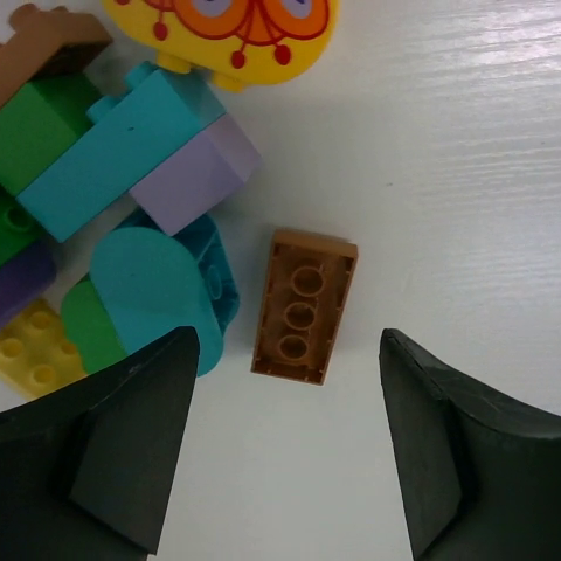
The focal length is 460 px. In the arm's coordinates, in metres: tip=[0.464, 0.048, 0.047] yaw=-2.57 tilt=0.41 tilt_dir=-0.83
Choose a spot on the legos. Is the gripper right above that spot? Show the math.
Legos: at (102, 164)
Where the gripper would land: (294, 293)
Offset right in the image ≈ -0.053 m
Offset up in the image ≈ 0.054 m
Image right, in the arm's axes = (cos(yaw), sin(yaw)) = (cos(-2.57), sin(-2.57)) = (-0.841, -0.541)
Image up, in the arm's axes = (-sin(yaw), cos(yaw)) = (0.541, -0.841)
Move = offset right · image right + offset up · image up = -0.053 · (-0.841, -0.541) + 0.054 · (0.541, -0.841) = (0.074, -0.017) m
Target = tip + move = (0.464, 0.048) + (0.074, -0.017) = (0.538, 0.031) m
Distance to move = √(0.074² + (-0.017)²) = 0.076 m
Lined up (within 0.02 m)? 0.076 ≥ 0.02, so no
